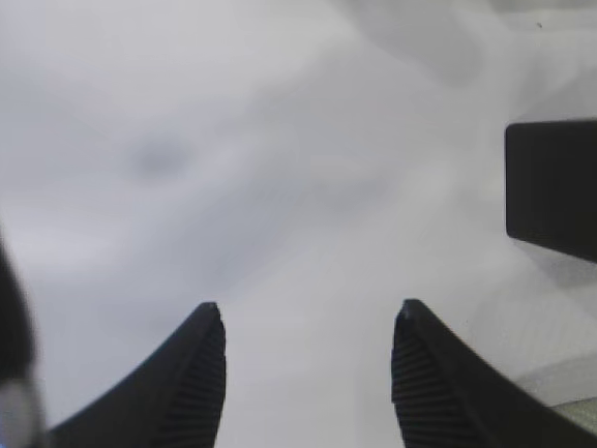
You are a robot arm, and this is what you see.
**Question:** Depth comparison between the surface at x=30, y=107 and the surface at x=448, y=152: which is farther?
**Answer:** the surface at x=448, y=152

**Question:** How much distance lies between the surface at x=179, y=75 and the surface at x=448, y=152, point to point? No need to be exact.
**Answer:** 17 cm

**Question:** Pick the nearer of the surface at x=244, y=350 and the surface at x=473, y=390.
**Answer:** the surface at x=473, y=390

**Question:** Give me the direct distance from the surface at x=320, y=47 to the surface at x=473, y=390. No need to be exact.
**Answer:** 25 cm

